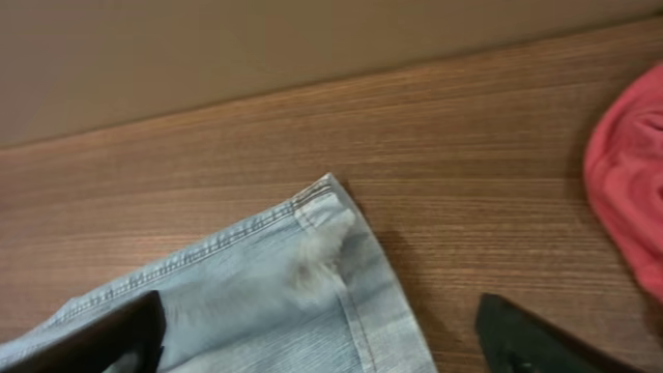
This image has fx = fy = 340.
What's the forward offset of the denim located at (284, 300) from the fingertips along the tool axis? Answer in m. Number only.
0.098
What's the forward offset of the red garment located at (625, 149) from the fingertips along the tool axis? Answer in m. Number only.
0.101
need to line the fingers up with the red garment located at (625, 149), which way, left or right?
right
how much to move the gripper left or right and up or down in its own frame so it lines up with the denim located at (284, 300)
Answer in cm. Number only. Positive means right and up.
[-3.0, -9.0]
